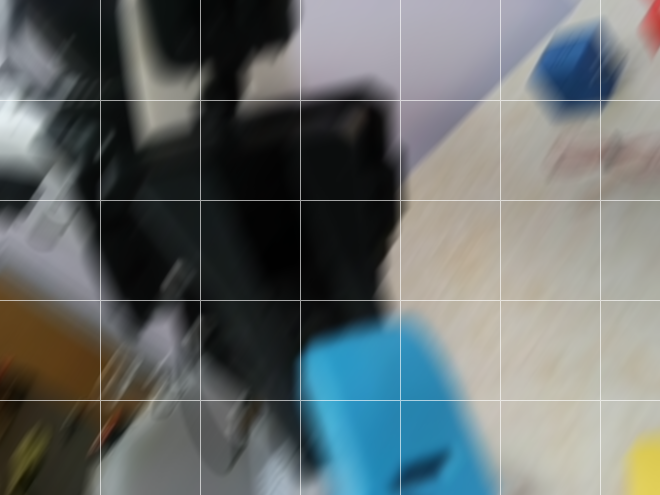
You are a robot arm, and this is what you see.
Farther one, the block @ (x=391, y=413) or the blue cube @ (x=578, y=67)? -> The blue cube.
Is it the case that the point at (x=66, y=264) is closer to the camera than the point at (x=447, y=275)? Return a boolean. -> False
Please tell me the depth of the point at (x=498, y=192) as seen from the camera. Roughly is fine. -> 53 cm.
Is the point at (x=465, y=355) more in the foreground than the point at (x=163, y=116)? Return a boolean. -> False
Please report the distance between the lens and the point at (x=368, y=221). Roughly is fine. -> 13 cm.
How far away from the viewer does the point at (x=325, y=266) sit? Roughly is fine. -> 13 cm.
